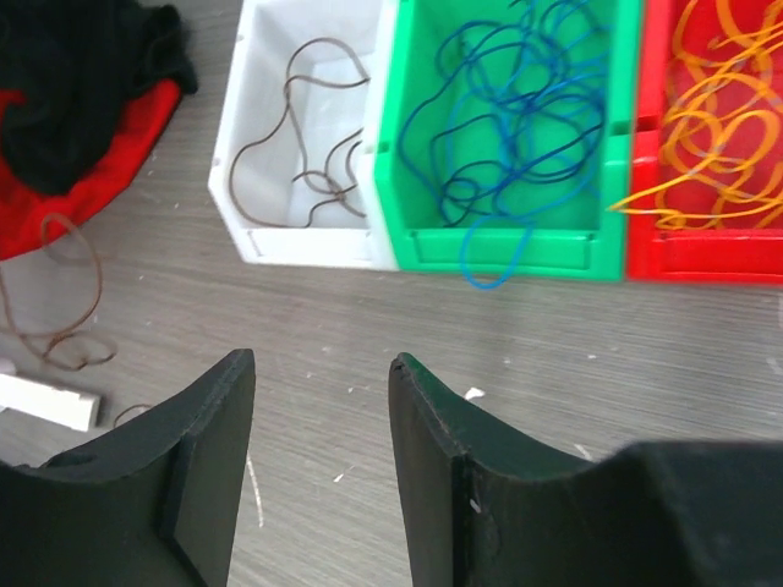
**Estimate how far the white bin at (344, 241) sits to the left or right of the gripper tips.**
1.3 cm to the right, approximately.

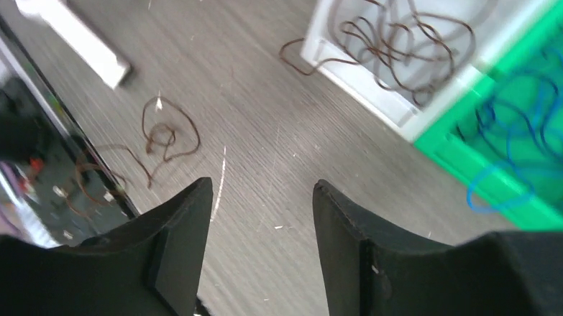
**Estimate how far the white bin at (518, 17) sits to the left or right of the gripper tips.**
15.8 cm to the right, approximately.

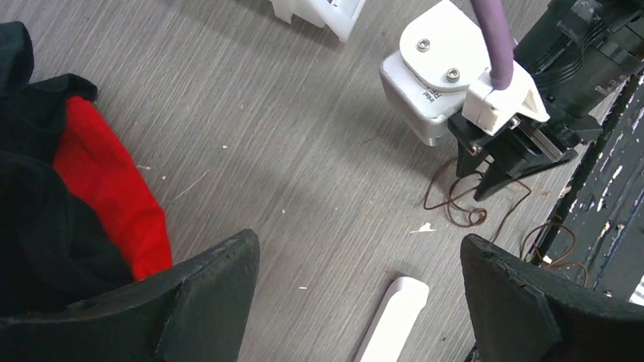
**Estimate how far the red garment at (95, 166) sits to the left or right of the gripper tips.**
21.1 cm to the left, approximately.

